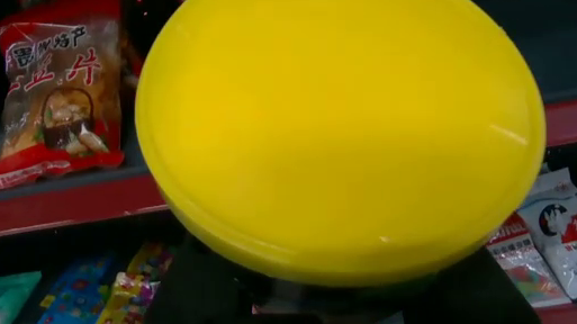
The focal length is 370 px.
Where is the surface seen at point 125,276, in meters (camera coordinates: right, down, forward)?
(-0.344, 0.242, 0.779)

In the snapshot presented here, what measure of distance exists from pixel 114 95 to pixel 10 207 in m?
0.171

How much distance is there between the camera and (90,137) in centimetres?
41.4

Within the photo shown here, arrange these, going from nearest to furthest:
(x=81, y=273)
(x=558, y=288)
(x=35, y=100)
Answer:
(x=35, y=100)
(x=558, y=288)
(x=81, y=273)

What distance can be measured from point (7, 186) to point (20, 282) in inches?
22.37

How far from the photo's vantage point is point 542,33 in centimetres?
45.3

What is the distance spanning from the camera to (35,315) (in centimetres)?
78.3

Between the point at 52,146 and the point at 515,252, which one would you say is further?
the point at 515,252

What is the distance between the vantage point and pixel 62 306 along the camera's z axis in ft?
2.545

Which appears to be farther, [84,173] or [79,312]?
[79,312]

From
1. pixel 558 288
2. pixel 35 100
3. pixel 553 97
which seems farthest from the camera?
pixel 558 288

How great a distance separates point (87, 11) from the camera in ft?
1.589

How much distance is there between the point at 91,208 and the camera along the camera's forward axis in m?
0.403

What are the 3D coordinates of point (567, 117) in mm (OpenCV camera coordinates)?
(260, -42, 337)

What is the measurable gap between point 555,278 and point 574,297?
1.41 inches

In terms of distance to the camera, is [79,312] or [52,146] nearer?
[52,146]

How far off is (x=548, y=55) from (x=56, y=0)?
62.5 centimetres

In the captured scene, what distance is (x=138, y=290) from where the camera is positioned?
0.751m

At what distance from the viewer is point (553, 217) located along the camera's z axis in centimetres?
66.1

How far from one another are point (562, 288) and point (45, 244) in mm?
1099

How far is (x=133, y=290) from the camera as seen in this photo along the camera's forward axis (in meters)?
0.755

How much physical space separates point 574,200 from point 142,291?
2.801 ft

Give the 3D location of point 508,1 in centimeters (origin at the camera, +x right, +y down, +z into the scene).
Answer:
(33.8, -24.6, 55.3)
